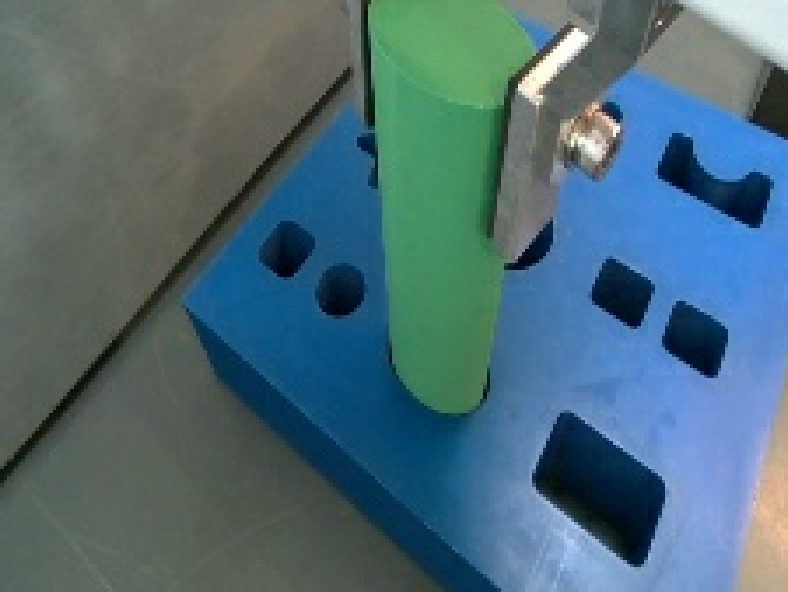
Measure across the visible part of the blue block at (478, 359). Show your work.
Actual span ≈ 24.3 cm
Edge pixels: (191, 292), (767, 428)
Span in pixels = sqrt((767 - 191)^2 + (428 - 292)^2) = 592 px
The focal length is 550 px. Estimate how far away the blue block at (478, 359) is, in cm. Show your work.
Depth = focal length * actual span / span in pixels = 550 * 24.3 / 592 = 22.6 cm
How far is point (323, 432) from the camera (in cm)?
21.6
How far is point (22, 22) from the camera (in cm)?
27.1
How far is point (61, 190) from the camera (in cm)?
27.6
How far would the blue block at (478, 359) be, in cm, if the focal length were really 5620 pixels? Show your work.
Depth = focal length * actual span / span in pixels = 5620 * 24.3 / 592 = 230.7 cm
